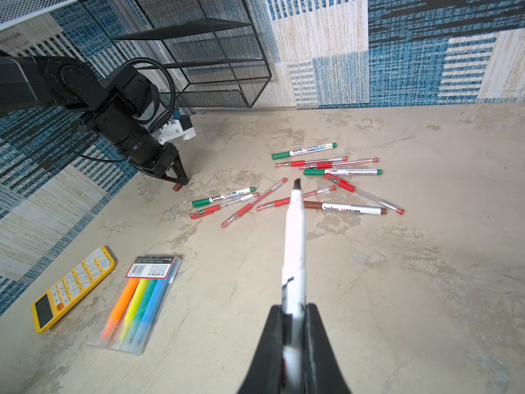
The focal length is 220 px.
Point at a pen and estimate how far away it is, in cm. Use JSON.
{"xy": [277, 185], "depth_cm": 44.1}
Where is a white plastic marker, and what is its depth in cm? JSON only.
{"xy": [295, 276], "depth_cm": 8.7}
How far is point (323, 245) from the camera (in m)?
0.341
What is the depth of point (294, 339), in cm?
7.9
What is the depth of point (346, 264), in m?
0.313
